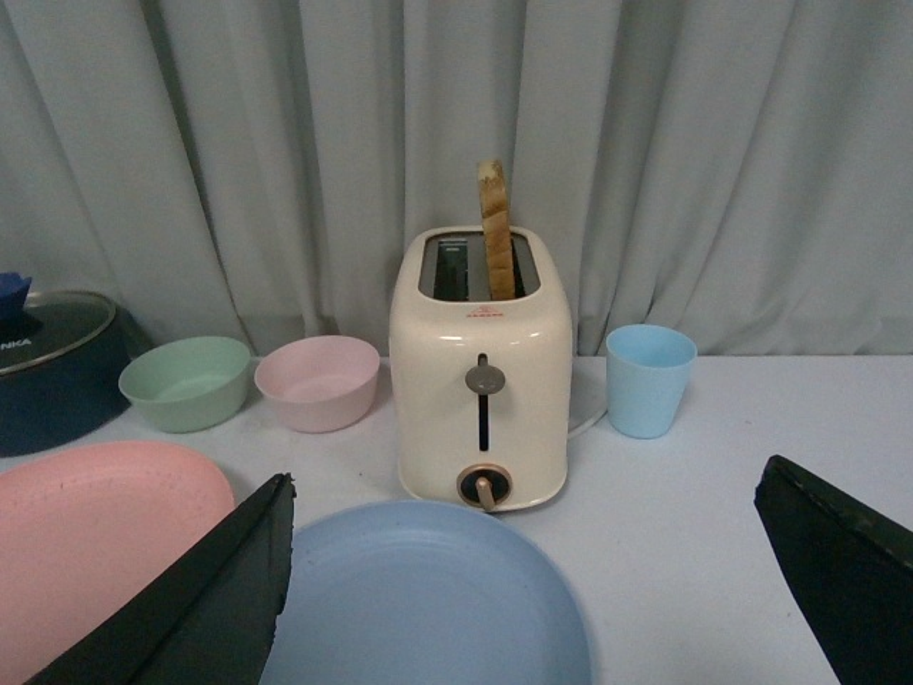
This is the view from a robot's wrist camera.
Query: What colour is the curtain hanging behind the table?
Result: The curtain is grey.
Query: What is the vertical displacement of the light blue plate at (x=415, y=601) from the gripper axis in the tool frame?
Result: 10.0 in down
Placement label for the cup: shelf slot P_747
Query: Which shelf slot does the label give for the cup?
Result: The label gives shelf slot P_747 for the cup.
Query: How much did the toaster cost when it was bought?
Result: The photo can't tell us what the toaster cost.
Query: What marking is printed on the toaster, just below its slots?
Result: A small red triangle symbol
